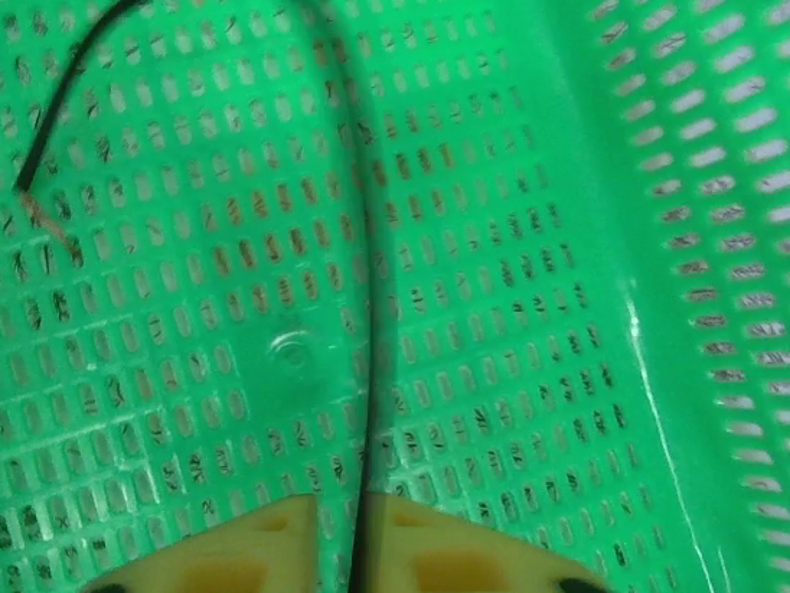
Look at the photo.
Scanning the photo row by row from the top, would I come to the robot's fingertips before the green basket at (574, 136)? no
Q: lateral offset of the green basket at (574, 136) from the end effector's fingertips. right: 7 centimeters
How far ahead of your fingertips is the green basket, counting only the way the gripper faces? 9 centimeters
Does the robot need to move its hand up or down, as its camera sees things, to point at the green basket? up
